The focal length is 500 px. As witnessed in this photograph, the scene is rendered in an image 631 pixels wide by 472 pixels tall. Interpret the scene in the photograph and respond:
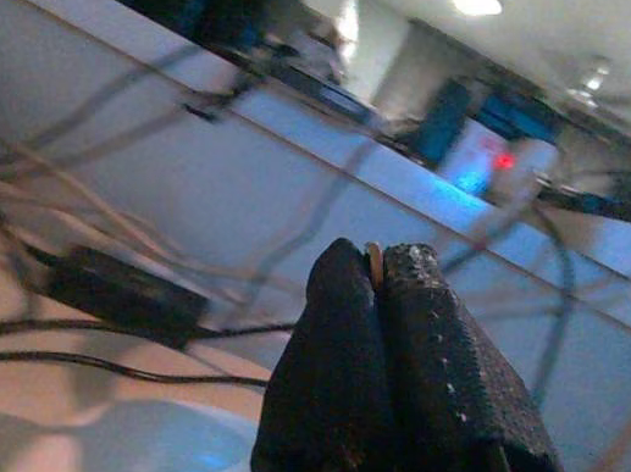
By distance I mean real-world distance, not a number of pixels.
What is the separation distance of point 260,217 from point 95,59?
0.656 feet

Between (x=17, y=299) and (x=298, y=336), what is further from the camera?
(x=17, y=299)

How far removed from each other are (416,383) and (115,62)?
0.450 m

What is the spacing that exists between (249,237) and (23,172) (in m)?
0.217

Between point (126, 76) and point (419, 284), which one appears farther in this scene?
point (126, 76)

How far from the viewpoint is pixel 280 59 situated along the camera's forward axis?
37.2 centimetres

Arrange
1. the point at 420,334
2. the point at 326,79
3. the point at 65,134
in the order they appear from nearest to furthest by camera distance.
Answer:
the point at 420,334 < the point at 326,79 < the point at 65,134

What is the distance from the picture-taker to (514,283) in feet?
1.374

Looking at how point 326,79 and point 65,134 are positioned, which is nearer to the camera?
point 326,79

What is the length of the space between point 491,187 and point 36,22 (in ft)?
1.416

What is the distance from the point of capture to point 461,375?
0.062 metres

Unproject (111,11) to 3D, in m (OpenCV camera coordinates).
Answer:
(-0.173, -0.191, 0.424)

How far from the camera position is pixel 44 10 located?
17.21 inches

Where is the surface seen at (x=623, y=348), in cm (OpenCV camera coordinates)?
(27.0, 9.9, 42.5)

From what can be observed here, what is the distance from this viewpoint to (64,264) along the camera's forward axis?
41.3 cm

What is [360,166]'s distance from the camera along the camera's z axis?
0.418 m

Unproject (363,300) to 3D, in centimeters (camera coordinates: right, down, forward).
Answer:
(0.7, 1.0, 7.6)

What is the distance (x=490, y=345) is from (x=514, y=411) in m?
0.011

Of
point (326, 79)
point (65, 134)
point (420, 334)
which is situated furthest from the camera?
point (65, 134)

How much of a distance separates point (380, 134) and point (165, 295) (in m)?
0.232

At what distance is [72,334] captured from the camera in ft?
1.237

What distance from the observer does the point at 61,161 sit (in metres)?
0.456

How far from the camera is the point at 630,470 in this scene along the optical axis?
17.19 inches
